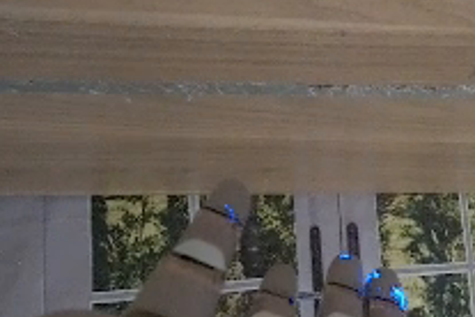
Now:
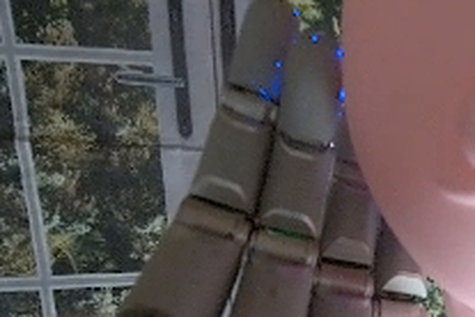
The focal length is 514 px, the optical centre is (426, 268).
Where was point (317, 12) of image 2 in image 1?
[419, 229]
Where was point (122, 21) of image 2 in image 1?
[277, 256]
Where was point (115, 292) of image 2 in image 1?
out of view
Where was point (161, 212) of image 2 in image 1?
out of view
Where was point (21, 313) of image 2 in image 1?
out of view
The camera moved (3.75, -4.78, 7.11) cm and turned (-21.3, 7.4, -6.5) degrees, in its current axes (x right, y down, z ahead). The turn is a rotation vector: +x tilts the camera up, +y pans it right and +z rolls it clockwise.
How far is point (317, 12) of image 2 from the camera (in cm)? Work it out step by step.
Match in image 1: (419, 229)
Lens distortion: small, but non-square pixels can throw off triangulation
Estimated depth ≈ 50.8 cm
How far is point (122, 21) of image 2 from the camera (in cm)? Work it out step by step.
Match in image 1: (277, 256)
Lens distortion: small, but non-square pixels can throw off triangulation
Estimated depth ≈ 46.9 cm
